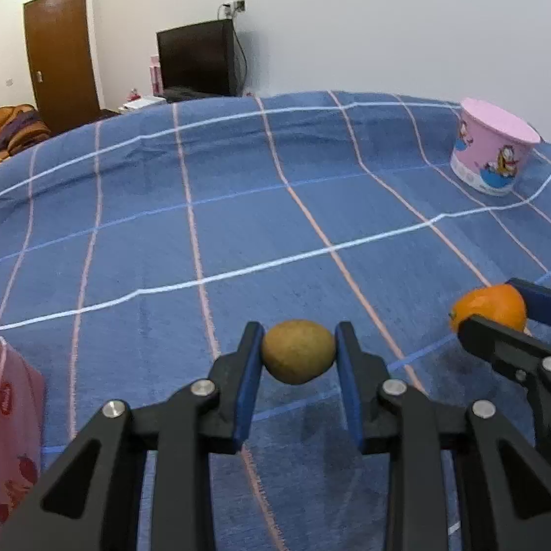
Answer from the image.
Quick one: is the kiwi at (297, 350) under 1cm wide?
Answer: No
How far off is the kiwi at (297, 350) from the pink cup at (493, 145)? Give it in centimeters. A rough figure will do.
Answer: 29cm
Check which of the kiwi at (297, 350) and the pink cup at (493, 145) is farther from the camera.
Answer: The pink cup
